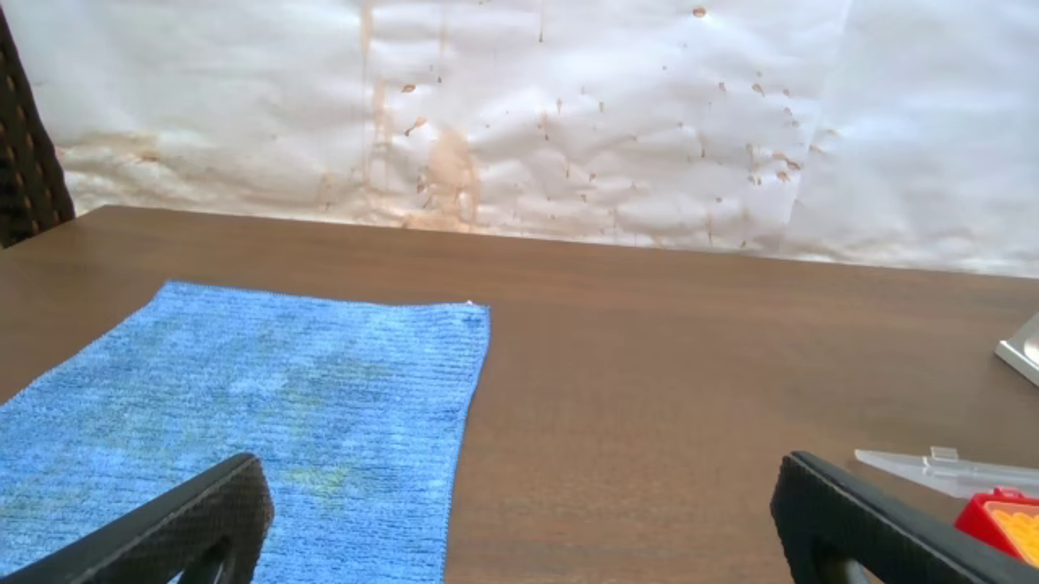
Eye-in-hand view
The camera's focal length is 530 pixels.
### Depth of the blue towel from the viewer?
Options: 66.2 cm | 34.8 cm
34.8 cm

